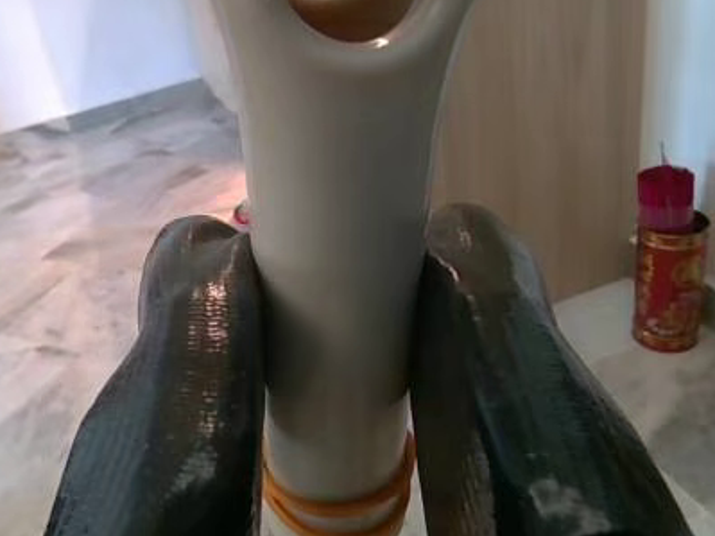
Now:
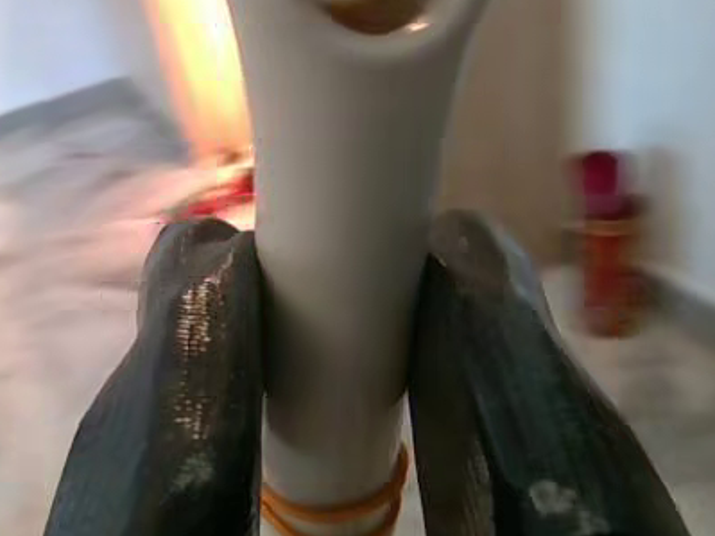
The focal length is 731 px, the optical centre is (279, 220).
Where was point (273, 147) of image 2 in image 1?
moved
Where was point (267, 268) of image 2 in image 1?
on the gripper
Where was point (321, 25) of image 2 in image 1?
moved
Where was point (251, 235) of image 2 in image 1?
on the gripper
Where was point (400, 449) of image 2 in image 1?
on the gripper
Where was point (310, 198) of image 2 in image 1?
moved
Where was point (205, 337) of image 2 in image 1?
on the gripper
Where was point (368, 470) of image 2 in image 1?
on the gripper
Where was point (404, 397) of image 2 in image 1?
on the gripper
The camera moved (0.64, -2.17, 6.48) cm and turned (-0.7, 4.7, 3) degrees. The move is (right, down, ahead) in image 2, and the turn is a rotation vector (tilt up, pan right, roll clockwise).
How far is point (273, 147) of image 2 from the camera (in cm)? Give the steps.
In image 1: it moved, so can't triangulate
Depth ≈ 7.3 cm
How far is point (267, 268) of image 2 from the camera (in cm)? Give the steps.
In image 1: it moves with the camera, so can't triangulate
Depth ≈ 8.2 cm
